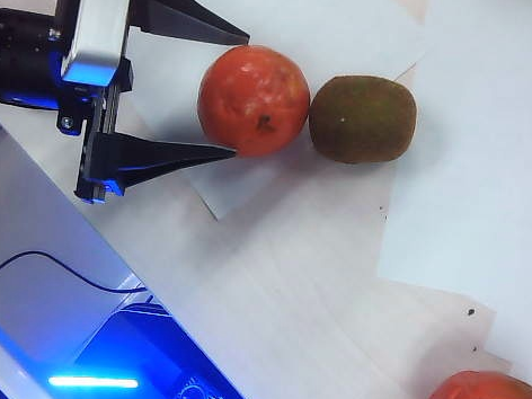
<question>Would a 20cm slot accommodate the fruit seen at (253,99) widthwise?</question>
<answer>Yes</answer>
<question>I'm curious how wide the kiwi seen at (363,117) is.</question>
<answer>Roughly 7.0cm</answer>
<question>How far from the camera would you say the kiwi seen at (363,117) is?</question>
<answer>Roughly 33.4cm</answer>
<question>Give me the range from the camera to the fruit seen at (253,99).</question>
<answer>Roughly 32.6cm</answer>
